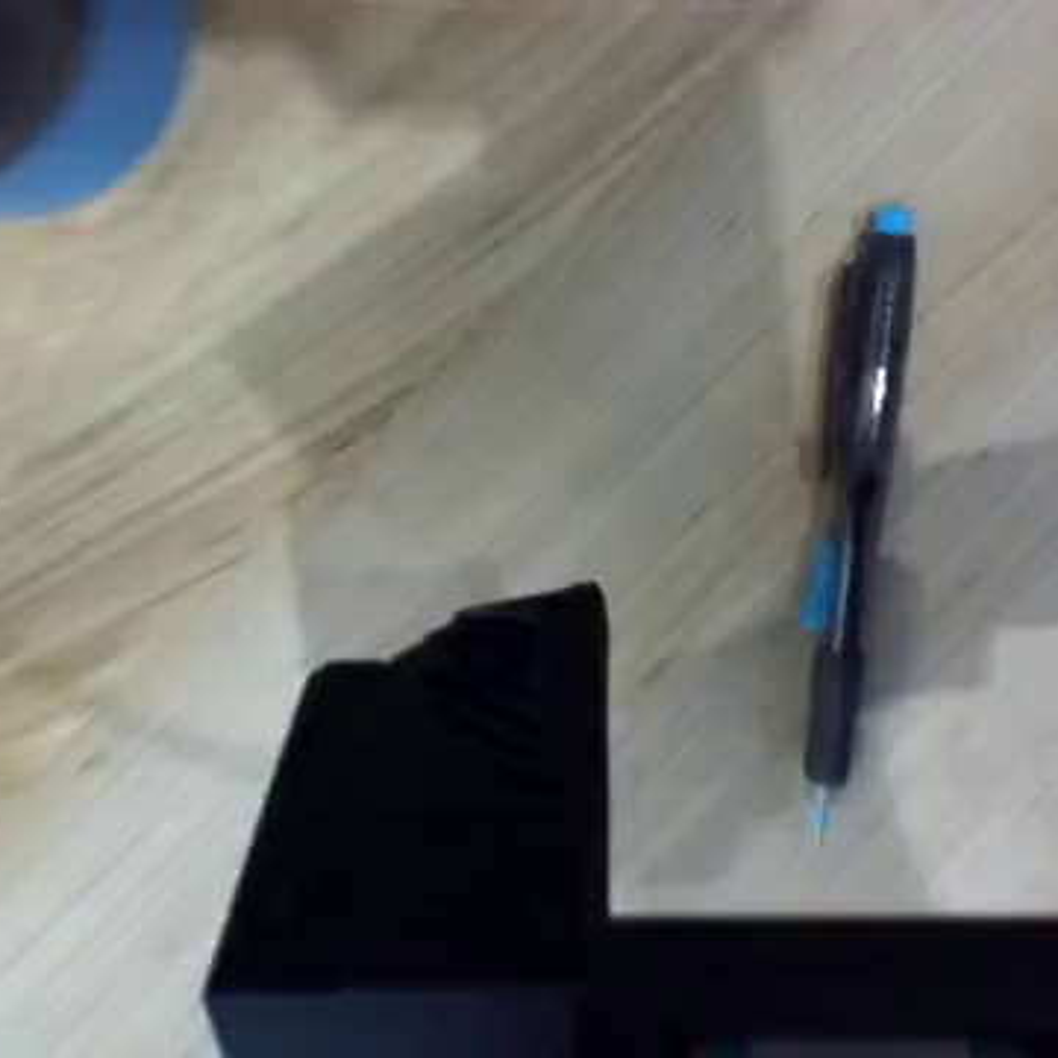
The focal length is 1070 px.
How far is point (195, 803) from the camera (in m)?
0.245
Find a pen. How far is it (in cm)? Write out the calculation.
Pixel: (853, 501)
Edge pixels: (820, 833), (879, 204)
Size in pixels = sqrt((879 - 820)^2 + (833 - 204)^2) = 632 px
Actual size: about 15.0 cm
Depth = focal length * actual size / size in pixels = 1070 * 15.0 / 632 = 25.4 cm
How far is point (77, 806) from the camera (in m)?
0.241
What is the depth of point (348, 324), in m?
0.222
